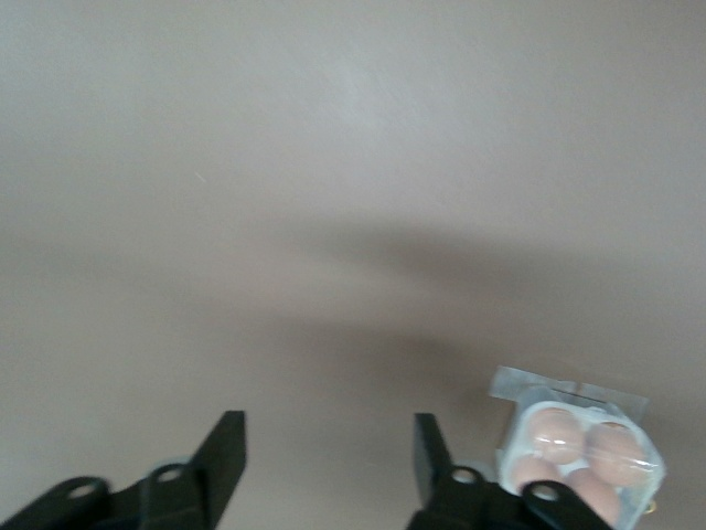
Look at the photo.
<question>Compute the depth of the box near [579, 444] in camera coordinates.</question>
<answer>33.2 centimeters.</answer>
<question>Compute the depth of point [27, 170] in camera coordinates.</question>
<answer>37.8 centimeters.</answer>
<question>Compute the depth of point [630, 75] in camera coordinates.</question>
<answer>30.4 centimeters.</answer>
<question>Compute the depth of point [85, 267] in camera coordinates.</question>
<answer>39.6 centimeters.</answer>
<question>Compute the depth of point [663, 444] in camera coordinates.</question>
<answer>37.2 centimeters.</answer>
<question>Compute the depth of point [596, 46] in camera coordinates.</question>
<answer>30.2 centimeters.</answer>
